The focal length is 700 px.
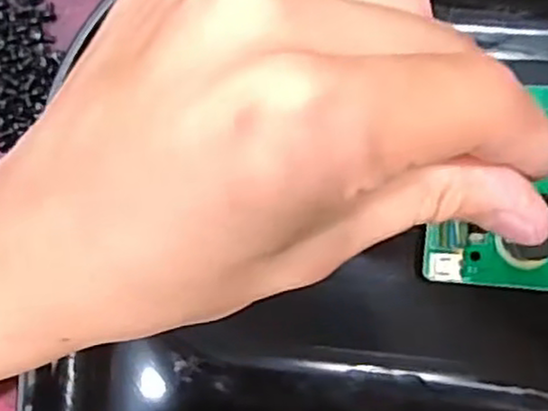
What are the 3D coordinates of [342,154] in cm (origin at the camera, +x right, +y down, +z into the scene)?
(1.0, -0.8, 12.0)

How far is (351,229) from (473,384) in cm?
10.6

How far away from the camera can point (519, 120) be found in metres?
0.15

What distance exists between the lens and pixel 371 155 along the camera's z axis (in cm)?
12.3

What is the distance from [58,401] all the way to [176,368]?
1.58 inches

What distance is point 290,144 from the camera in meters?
0.12

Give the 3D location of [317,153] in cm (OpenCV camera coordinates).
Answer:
(0.6, -0.8, 11.7)

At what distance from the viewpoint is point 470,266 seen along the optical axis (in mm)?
229

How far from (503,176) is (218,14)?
0.241ft

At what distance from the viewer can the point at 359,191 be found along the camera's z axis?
4.97 inches

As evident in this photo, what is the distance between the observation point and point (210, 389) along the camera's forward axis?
22.6 centimetres

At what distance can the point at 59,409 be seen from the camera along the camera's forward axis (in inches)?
8.33

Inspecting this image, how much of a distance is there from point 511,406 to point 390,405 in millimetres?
36

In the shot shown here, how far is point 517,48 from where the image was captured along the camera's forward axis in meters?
0.24

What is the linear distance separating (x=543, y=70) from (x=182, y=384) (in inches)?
5.79

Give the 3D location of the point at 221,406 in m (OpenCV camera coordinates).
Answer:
(-0.017, 0.066, 0.226)

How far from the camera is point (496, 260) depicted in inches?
9.00
